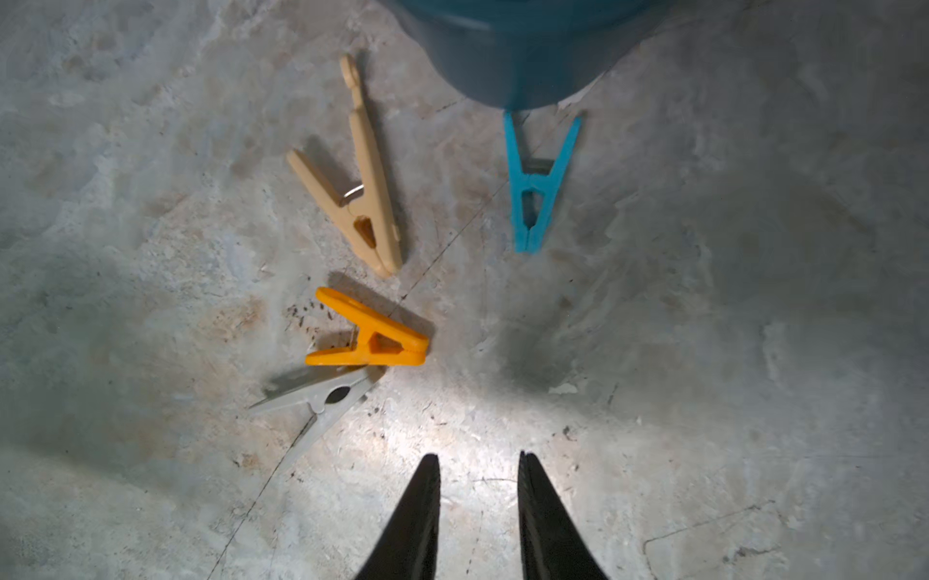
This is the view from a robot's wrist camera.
Before approaching the light blue clothespin at (x=540, y=184), the arm must first move 3 centimeters to the right and 6 centimeters up.
The horizontal and vertical correction to target the beige clothespin at (x=363, y=218) is 4 centimeters to the left and 5 centimeters up.
Moving straight along its axis, the tool tip reaches the level of the beige clothespin at (x=363, y=218) after 6 centimeters.
Looking down the gripper's axis, the fingertips are behind the light blue clothespin at (x=540, y=184) by 6 centimeters.
